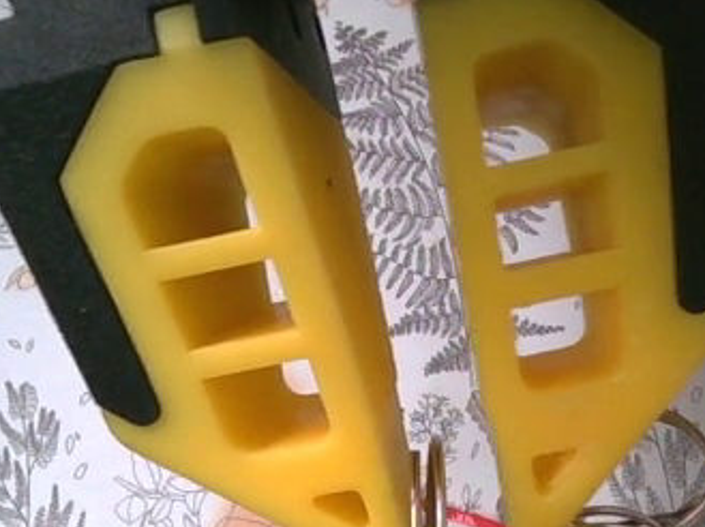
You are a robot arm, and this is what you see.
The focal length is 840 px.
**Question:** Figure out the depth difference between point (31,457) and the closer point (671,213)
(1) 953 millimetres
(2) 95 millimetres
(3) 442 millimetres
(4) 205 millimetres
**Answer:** 4

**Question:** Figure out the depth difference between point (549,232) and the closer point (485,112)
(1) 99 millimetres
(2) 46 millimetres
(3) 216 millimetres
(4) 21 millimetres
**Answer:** 3

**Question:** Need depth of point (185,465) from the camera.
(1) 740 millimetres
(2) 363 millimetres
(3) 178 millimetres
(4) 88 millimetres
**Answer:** 4

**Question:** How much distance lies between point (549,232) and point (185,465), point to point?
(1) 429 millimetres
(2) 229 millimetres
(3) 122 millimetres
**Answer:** 2

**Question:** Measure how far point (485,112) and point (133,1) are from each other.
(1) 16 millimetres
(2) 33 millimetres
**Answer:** 2

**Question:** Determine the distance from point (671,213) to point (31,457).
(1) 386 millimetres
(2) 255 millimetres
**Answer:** 2

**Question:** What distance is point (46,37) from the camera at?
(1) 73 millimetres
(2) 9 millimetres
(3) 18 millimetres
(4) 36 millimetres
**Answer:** 1

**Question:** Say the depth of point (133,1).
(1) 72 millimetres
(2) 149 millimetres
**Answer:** 1

